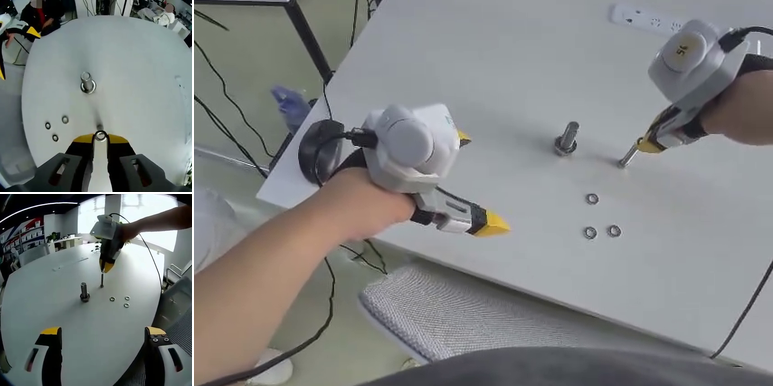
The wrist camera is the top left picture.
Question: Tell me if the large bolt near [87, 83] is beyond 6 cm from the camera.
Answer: Yes.

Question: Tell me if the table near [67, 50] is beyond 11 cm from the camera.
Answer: Yes.

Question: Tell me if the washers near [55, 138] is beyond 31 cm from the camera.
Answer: No.

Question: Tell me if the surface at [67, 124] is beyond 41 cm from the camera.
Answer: No.

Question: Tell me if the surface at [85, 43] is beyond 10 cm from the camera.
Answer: Yes.

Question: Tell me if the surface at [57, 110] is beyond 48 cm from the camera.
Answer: No.

